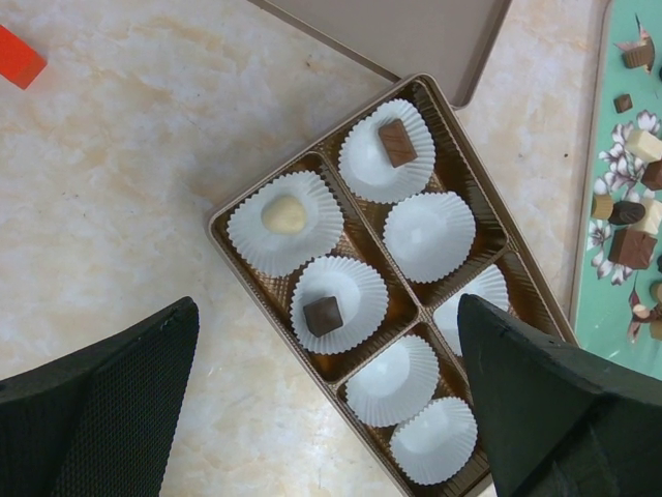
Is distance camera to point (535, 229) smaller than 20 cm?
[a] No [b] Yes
a

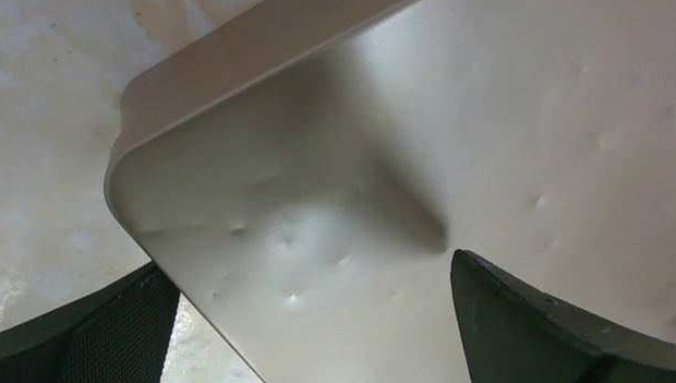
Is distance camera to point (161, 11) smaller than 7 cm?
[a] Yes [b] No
b

